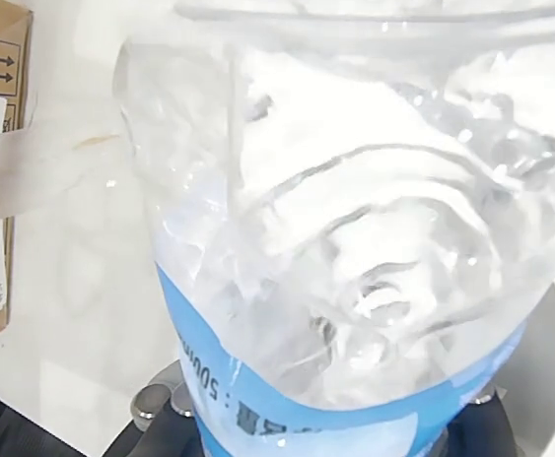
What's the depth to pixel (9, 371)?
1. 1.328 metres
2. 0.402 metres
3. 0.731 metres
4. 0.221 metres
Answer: 2
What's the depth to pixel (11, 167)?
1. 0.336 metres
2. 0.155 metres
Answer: 1
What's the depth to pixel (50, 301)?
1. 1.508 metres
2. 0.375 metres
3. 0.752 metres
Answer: 2
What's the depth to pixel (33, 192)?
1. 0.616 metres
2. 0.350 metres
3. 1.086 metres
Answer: 2
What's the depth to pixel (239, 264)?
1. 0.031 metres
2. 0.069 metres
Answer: 2
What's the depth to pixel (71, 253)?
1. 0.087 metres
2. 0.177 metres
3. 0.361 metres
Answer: 3
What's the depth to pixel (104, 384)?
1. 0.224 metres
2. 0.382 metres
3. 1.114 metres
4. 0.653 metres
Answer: 2
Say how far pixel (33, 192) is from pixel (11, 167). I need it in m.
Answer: 0.023 metres
